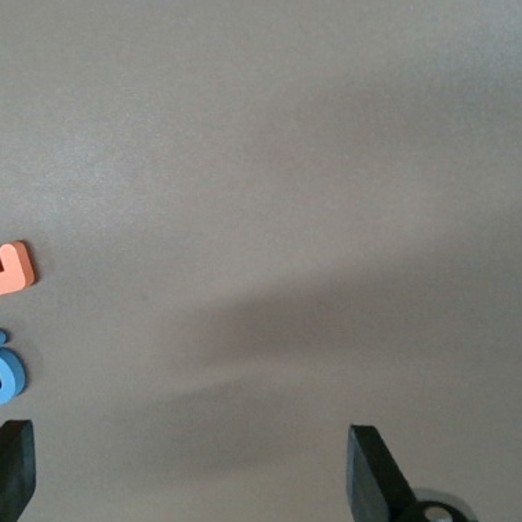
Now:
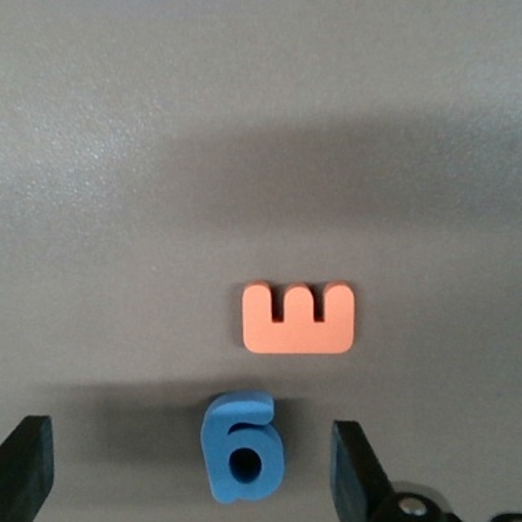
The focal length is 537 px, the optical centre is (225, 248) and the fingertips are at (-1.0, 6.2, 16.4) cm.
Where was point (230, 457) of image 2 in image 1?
out of view
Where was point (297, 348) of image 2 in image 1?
out of view
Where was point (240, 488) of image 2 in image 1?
out of view
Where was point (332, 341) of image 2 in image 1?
[12, 283]
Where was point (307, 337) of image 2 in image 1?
out of view
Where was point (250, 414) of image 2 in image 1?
out of view
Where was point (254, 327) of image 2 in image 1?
out of view
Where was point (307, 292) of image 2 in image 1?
out of view
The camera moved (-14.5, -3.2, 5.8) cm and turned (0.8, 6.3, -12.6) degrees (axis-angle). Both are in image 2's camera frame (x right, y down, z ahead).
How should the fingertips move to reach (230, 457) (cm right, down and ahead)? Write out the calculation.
In image 1: out of view, so can't triangulate
Depth by eye ≈ 16.5 cm
Right of the camera = (x − centre x) × depth / focal length = (230 − 225) × 16.5 / 537 = 0.2 cm
Down from the camera = (y − centre y) × depth / focal length = (457 − 248) × 16.5 / 537 = 6.4 cm
From the fingertips = (right, down, depth) − fingertips = (0.2, 6.4, 16.5) − (-1.0, 6.2, 16.4) = (1.2, 0.2, 0.1) cm
Between the fingers? yes
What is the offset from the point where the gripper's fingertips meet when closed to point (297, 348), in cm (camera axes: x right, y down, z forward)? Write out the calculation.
In image 1: out of view, so can't triangulate
Depth by eye ≈ 15.5 cm
Right of the camera = (x − centre x) × depth / focal length = (297 − 225) × 15.5 / 537 = 2.1 cm
Down from the camera = (y − centre y) × depth / focal length = (348 − 248) × 15.5 / 537 = 2.9 cm
From the fingertips = (right, down, depth) − fingertips = (2.1, 2.9, 15.5) − (-1.0, 6.2, 16.4) = (3.1, -3.3, -0.9) cm
Between the fingers? no
